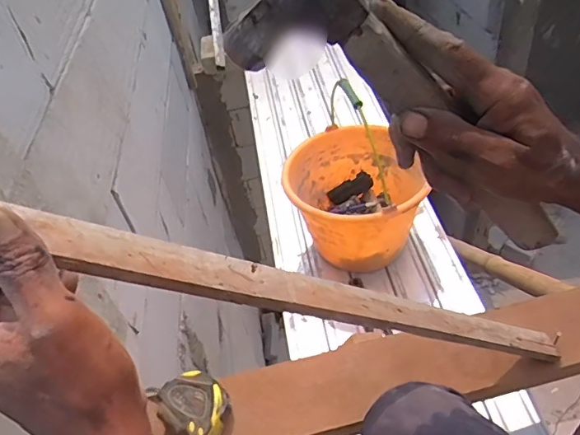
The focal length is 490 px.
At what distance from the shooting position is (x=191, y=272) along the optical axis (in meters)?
0.351

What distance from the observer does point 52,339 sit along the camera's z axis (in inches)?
9.52

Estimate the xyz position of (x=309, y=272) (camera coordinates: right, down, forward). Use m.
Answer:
(0.043, 0.117, 1.047)

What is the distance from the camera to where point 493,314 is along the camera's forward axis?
26.24 inches

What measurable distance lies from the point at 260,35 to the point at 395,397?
14.30 inches

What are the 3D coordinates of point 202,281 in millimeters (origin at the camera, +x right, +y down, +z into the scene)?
(-61, 45, 350)

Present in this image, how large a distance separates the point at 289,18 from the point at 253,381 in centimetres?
51.7

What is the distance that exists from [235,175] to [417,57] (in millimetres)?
1982

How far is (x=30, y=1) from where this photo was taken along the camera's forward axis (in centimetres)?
68.0

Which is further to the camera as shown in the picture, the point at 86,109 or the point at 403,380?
the point at 86,109

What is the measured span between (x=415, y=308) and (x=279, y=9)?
1.071 ft

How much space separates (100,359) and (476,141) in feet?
0.795

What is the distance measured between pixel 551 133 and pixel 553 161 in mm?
18

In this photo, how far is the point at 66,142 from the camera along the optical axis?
0.702m

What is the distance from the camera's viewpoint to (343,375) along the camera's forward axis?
655 mm

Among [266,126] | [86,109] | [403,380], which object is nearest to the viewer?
[403,380]

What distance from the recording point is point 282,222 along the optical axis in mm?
1117

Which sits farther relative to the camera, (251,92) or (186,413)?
(251,92)

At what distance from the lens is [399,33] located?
0.280m

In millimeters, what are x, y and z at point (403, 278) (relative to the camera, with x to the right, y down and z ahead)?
(231, 125, 983)

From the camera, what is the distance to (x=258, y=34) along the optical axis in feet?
0.921

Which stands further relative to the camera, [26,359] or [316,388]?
[316,388]

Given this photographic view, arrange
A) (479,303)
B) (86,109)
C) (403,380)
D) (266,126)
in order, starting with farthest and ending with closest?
(266,126) > (479,303) > (86,109) > (403,380)
